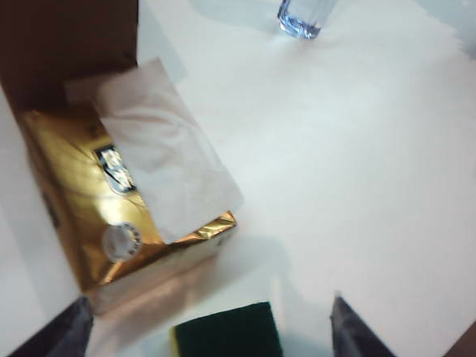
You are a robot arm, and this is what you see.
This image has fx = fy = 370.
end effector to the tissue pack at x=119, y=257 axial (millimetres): 99
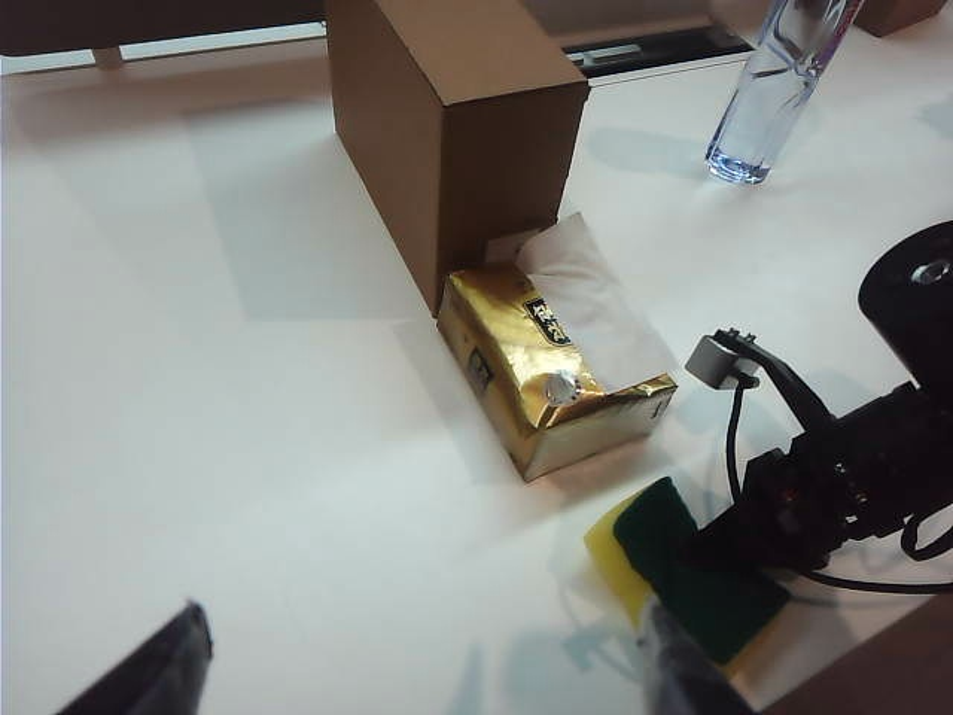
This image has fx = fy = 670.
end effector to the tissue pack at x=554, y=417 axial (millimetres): 255
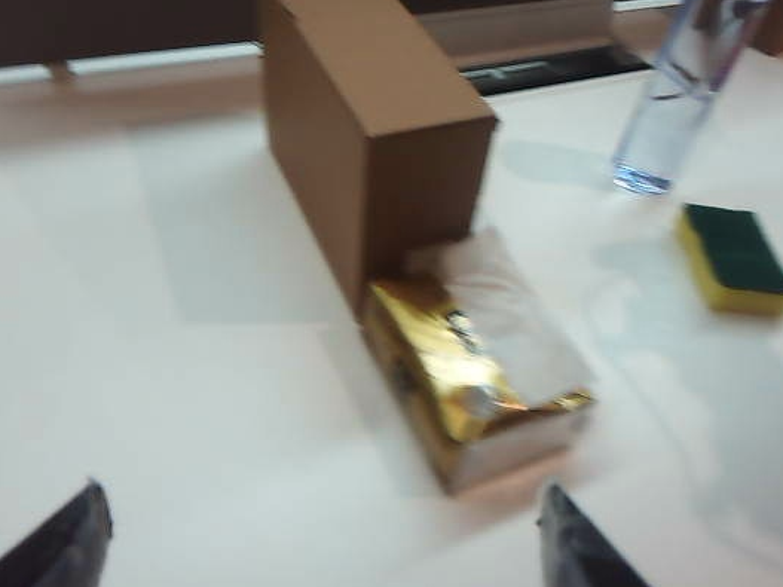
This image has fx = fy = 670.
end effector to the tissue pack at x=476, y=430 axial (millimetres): 227
